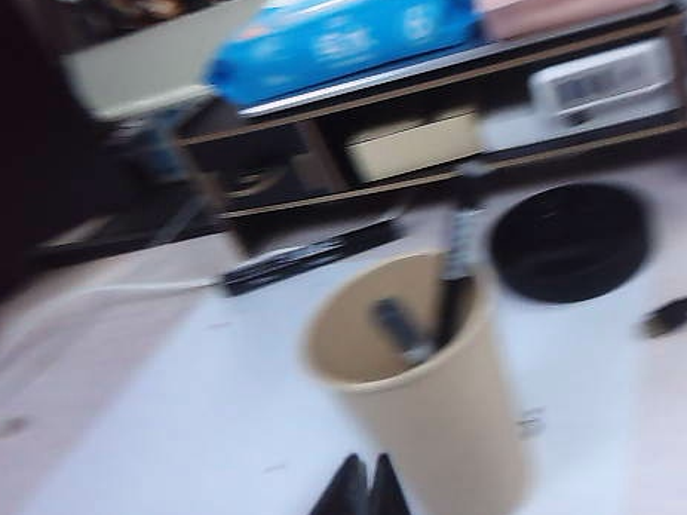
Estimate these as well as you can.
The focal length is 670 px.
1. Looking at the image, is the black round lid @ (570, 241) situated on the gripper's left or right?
right
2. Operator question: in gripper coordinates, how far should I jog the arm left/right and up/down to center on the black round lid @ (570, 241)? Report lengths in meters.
0.084 meters right, 0.151 meters down
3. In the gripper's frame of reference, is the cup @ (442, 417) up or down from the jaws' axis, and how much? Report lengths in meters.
0.094 meters down
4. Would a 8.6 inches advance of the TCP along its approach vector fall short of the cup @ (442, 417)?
nope
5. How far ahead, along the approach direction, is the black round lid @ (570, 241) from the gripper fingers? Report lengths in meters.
0.273 meters
